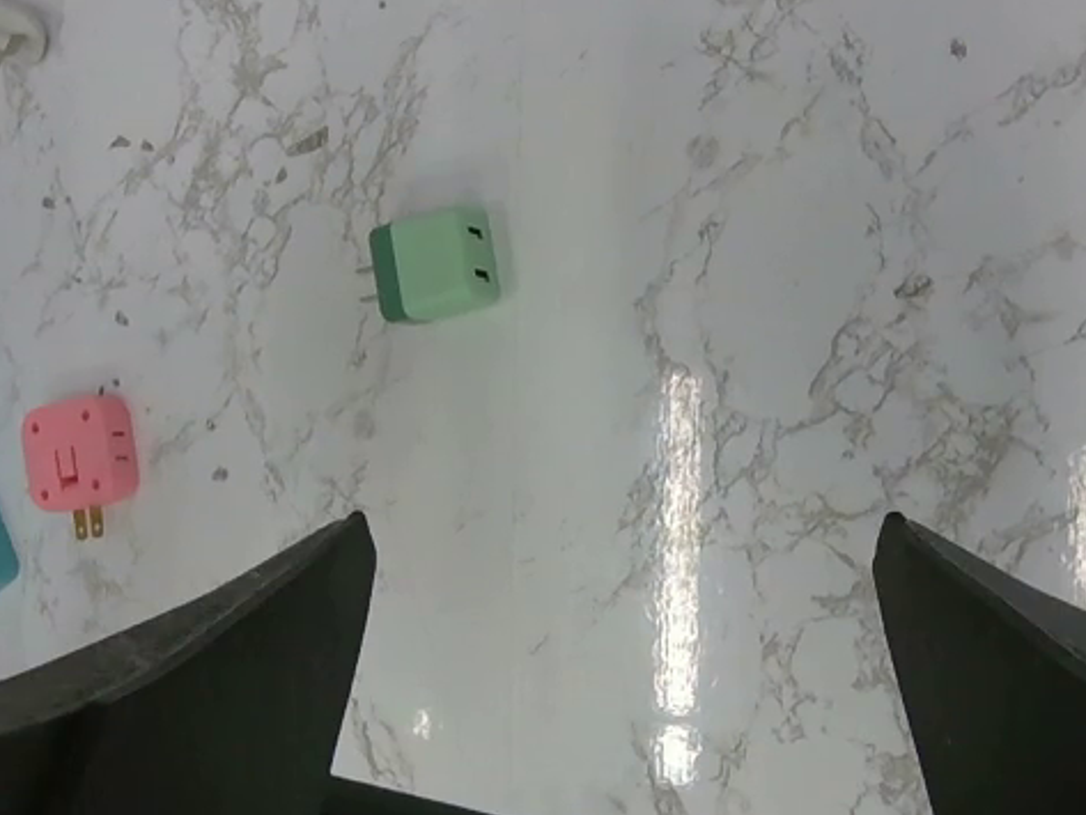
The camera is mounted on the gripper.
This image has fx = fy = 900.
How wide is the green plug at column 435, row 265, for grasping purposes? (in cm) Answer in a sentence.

From the image, the width of the green plug at column 435, row 265 is estimated at 4.9 centimeters.

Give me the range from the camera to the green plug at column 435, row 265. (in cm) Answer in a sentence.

The green plug at column 435, row 265 lies at roughly 36.2 centimeters from the camera.

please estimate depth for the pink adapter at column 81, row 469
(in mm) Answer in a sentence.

The estimated depth of the pink adapter at column 81, row 469 from the camera is 460 millimeters.

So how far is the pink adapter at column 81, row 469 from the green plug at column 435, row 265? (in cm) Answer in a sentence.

The distance of the pink adapter at column 81, row 469 from the green plug at column 435, row 265 is about 24.4 centimeters.

